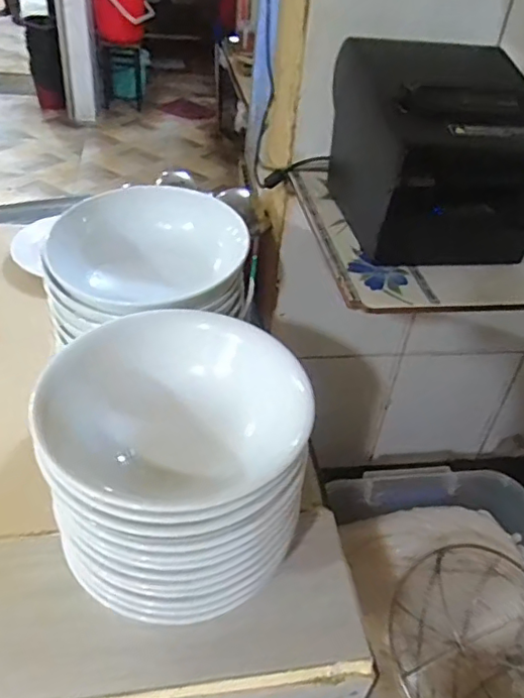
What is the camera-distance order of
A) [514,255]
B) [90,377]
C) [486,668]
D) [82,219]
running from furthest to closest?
[486,668], [82,219], [514,255], [90,377]

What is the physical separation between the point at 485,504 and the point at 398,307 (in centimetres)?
46.8

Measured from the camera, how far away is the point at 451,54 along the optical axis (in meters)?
0.540

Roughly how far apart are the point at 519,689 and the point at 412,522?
0.214 metres

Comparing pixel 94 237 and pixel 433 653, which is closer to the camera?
pixel 94 237

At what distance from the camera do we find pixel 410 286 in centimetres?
47.9

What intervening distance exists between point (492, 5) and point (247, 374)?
16.73 inches

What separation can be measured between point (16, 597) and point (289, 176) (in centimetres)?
48.7

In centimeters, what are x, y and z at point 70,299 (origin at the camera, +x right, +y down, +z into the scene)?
(-18.0, -4.7, 56.0)

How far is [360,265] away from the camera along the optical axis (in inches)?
19.90

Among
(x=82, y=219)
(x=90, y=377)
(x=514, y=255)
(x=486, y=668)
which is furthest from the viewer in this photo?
(x=486, y=668)

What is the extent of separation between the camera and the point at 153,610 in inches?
17.81

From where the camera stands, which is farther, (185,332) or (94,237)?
(94,237)

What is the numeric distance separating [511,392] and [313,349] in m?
0.406

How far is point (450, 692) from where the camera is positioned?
0.687m

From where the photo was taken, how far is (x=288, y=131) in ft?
2.105

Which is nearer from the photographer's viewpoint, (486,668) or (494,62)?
(494,62)

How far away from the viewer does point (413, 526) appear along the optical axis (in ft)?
2.538

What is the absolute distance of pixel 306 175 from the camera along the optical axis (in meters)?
0.634

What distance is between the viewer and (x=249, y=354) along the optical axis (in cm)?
46.9

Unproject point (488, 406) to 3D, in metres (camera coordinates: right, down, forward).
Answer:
(0.394, 0.101, 1.029)

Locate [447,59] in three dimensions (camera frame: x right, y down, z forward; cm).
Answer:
(16.8, -26.2, 53.0)

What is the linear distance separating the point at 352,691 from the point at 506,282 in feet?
1.246
